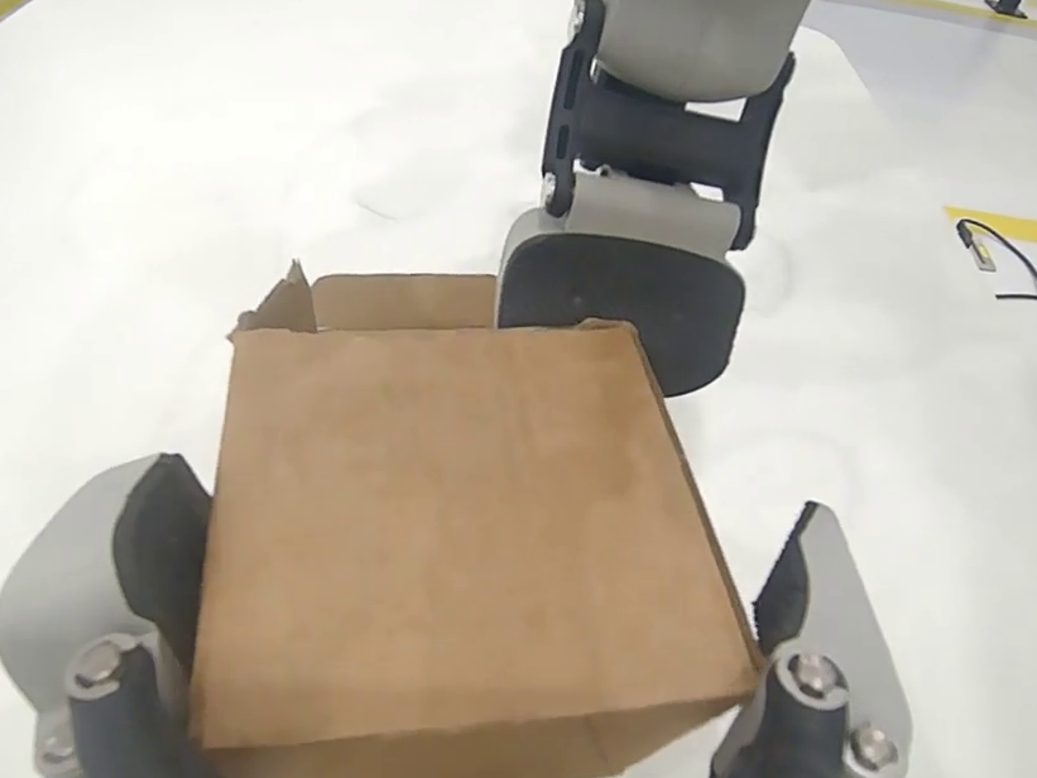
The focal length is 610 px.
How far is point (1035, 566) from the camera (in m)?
0.194
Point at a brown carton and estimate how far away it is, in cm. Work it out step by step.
Pixel: (452, 541)
Opposite edges: (208, 535), (726, 561)
Apparent size = sqrt((726 - 208)^2 + (561 - 535)^2) = 519 px
True size ≈ 7.9 cm
Distance = focal length * true size / apparent size = 610 * 7.9 / 519 = 9.3 cm
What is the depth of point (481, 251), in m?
0.266
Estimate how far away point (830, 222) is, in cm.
30.2
